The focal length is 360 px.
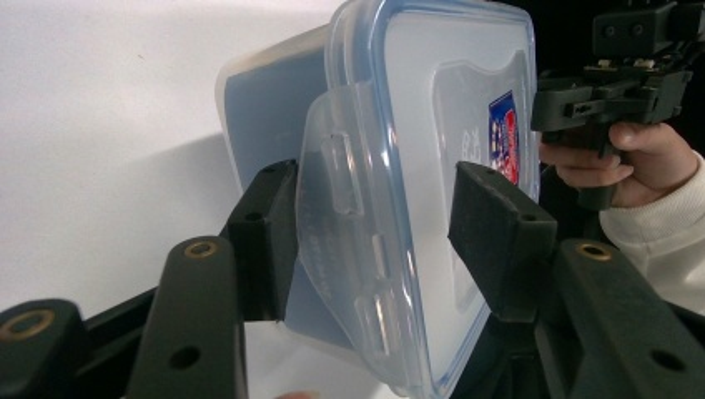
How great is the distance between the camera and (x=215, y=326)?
0.051m

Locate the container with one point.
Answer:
(433, 125)

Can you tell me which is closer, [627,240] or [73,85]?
[73,85]

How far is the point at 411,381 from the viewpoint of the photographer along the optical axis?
0.306ft

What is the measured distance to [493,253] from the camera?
0.262ft

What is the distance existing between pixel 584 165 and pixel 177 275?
0.964 feet

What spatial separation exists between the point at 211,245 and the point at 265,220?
0.037ft

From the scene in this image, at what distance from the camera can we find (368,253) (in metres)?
0.085

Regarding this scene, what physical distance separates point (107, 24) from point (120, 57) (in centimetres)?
1.4

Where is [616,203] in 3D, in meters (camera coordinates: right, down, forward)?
(0.230, 0.003, 0.313)

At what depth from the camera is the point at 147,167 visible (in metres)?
0.131

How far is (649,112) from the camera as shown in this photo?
0.221m

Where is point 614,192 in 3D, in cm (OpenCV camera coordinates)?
(20.6, -0.6, 28.2)

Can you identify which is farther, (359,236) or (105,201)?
(105,201)

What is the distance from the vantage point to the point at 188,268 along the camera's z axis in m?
0.063

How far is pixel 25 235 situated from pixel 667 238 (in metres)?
0.420

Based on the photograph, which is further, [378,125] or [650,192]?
[650,192]

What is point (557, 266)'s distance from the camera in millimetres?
67
